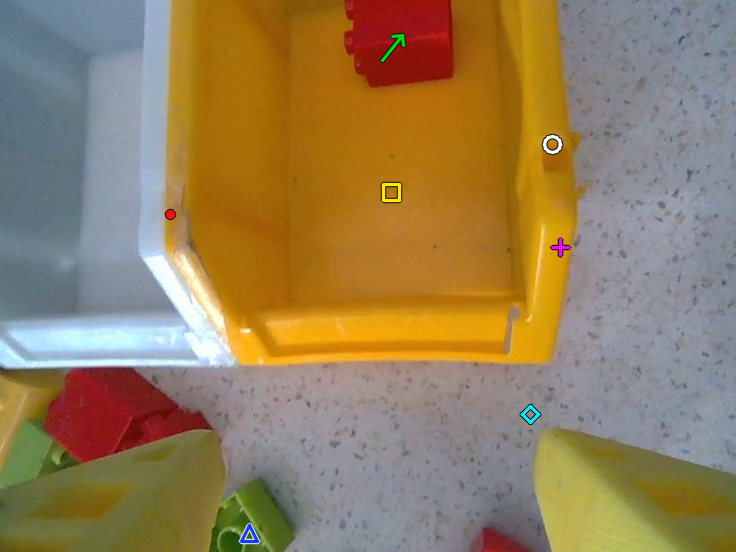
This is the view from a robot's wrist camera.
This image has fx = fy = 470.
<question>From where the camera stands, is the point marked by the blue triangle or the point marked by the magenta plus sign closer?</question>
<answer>the point marked by the magenta plus sign</answer>
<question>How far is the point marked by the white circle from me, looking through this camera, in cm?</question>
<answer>12.4 centimeters</answer>
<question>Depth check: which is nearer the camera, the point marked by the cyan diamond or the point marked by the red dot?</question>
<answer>the point marked by the red dot</answer>
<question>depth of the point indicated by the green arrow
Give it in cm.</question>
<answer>18.5 centimeters</answer>
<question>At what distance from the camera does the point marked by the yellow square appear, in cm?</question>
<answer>21.0 centimeters</answer>
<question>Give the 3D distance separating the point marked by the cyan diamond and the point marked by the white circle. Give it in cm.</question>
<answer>11.4 centimeters</answer>
